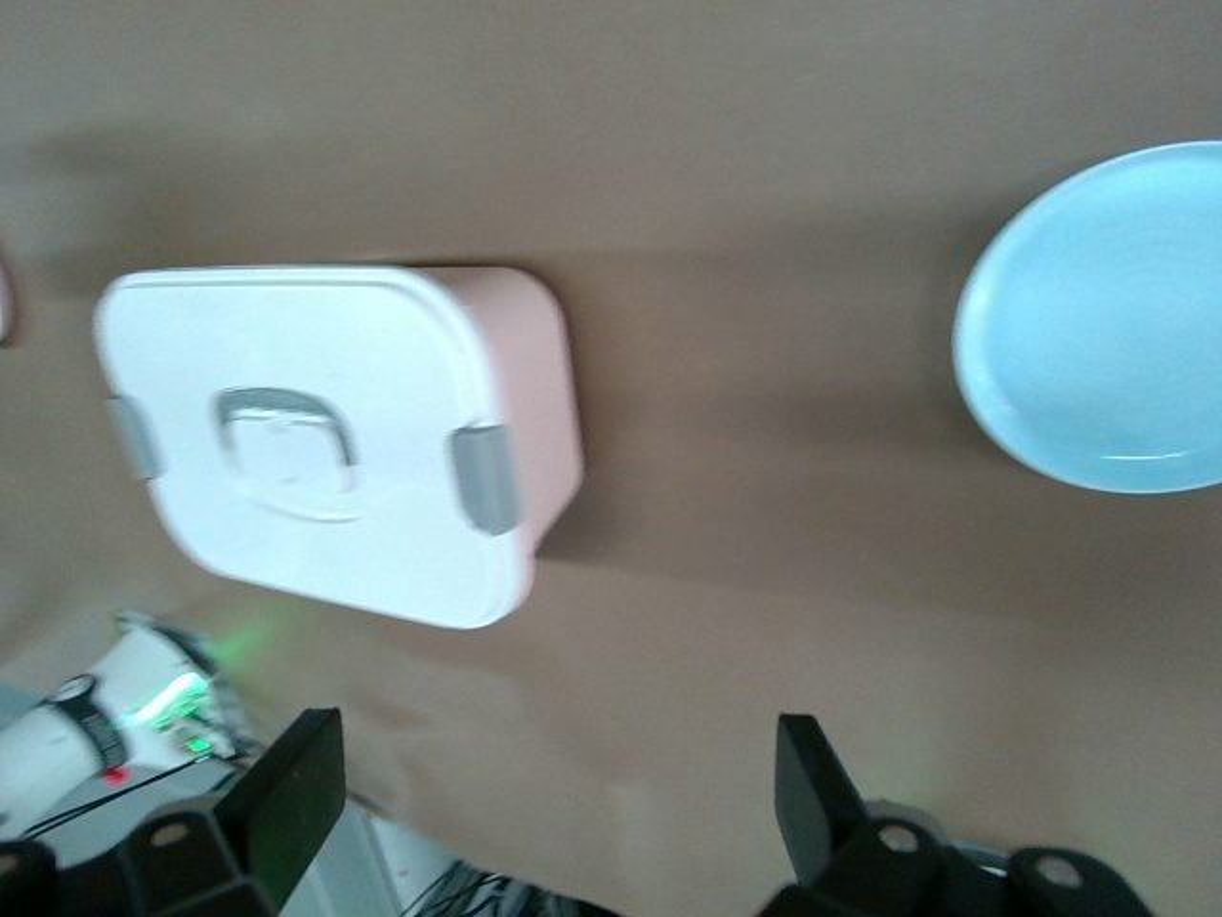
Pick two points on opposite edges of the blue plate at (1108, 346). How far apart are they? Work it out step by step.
Physical span ≈ 17.5 cm
Edge pixels: (1087, 170), (1087, 488)
Apparent span = 488 − 170 = 318 px
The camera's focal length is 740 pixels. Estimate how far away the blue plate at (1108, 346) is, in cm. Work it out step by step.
Depth = focal length × physical span / apparent span = 740 × 17.5 / 318 = 40.7 cm
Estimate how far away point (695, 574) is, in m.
0.59
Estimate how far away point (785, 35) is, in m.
0.41
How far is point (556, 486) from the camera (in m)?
0.53
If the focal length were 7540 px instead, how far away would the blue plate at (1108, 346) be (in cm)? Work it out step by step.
Depth = focal length × physical span / apparent span = 7540 × 17.5 / 318 = 414.9 cm
